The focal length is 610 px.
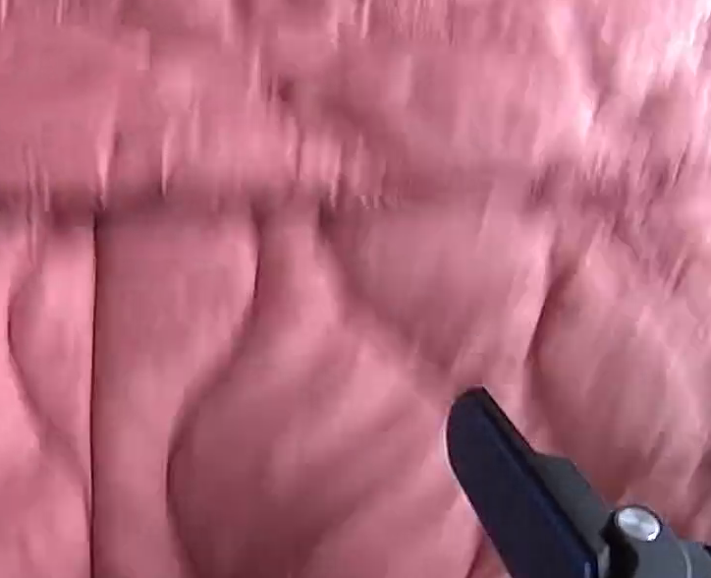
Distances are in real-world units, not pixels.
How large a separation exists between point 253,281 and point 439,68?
0.098 meters

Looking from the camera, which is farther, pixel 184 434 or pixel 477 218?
pixel 477 218

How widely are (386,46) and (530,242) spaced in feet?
0.264

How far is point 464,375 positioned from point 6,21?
0.617 feet

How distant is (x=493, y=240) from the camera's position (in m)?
0.186

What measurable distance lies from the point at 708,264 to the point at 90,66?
0.744ft

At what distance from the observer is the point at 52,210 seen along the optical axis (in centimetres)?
15.2

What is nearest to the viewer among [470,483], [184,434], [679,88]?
[470,483]

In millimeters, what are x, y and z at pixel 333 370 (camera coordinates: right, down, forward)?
(-5, 20, 152)

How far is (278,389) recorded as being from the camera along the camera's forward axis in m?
0.145

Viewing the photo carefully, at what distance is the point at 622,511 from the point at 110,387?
11.4 cm

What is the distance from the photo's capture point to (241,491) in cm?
13.0

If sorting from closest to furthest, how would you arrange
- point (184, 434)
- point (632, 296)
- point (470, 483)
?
1. point (470, 483)
2. point (184, 434)
3. point (632, 296)

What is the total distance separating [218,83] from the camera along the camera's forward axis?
0.174 m

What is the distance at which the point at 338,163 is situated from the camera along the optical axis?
17.4cm

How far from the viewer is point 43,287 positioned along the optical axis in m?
0.144

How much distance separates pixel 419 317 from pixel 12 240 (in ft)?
0.374

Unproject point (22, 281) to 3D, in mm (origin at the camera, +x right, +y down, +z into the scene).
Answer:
(-87, -1, 143)

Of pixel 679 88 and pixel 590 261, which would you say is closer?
pixel 590 261

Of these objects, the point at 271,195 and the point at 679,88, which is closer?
the point at 271,195

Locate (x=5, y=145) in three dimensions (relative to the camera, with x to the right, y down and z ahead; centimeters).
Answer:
(-9.6, -3.9, 14.5)

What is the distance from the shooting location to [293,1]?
199 mm

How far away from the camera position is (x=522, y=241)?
18.8 cm
